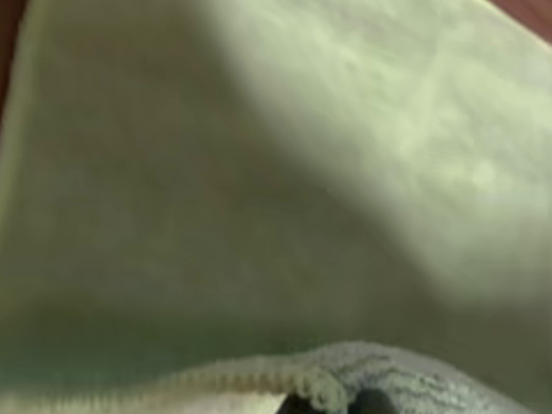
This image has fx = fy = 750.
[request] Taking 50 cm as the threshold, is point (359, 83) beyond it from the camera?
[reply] No
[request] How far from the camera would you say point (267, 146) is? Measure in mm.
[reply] Around 230 mm
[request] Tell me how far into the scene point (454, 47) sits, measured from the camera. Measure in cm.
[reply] Around 29.1 cm
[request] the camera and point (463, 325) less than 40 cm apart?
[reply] Yes
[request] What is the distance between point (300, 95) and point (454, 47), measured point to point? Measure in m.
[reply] Around 0.087 m
